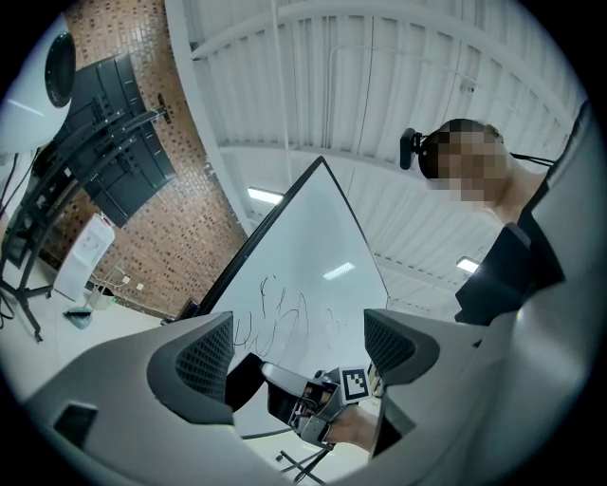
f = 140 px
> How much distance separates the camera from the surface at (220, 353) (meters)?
~0.056 meters
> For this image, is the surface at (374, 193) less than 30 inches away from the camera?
no
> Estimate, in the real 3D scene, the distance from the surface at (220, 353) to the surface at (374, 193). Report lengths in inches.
~81.5 inches
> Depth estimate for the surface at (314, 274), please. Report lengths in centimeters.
~40.5 centimeters
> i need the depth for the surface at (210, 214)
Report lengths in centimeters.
~228.2 centimeters
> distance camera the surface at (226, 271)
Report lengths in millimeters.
~235 millimeters
